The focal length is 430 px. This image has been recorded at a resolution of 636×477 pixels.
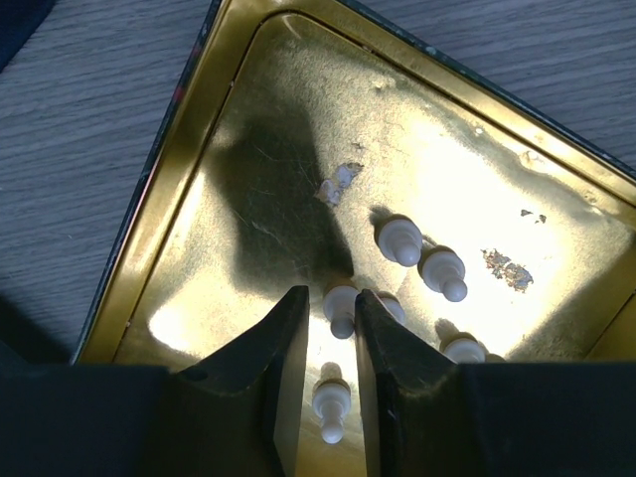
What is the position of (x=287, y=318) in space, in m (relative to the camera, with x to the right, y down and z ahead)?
(-0.008, 0.020, 0.109)

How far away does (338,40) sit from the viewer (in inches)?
5.53

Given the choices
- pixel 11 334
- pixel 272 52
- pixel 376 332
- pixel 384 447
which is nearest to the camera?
pixel 384 447

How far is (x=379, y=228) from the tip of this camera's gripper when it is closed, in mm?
31

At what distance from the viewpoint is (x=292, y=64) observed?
143mm

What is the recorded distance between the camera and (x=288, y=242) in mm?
160

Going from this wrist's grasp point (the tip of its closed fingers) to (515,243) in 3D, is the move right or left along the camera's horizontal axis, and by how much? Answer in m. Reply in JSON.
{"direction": "right", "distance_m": 0.070}

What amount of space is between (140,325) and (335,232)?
0.085 meters

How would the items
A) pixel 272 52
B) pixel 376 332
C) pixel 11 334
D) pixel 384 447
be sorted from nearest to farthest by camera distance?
pixel 384 447 → pixel 376 332 → pixel 272 52 → pixel 11 334

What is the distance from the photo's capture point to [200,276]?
0.542ft

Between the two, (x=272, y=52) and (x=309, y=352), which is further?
(x=309, y=352)

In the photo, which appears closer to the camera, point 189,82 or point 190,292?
point 189,82

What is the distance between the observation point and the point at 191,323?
170mm

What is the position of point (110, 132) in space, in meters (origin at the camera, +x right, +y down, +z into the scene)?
(-0.073, -0.037, 0.155)

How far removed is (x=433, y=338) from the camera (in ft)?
0.552

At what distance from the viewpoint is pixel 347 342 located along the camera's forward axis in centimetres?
17.1

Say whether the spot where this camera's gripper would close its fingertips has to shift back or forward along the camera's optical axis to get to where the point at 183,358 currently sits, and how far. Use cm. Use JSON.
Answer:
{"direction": "forward", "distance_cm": 2.6}

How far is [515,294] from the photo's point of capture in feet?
0.532

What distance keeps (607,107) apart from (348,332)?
12.3cm

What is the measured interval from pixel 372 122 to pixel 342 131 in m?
0.011

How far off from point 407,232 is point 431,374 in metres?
0.083

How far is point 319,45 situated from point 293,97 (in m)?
0.019

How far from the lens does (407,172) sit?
0.152 m

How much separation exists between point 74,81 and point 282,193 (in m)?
0.081

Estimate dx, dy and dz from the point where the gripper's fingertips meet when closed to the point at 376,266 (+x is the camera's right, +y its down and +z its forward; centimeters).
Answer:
(1.8, -0.9, 1.2)

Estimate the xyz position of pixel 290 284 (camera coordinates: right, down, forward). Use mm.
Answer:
(-10, 18, 165)

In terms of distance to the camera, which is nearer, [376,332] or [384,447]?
[384,447]
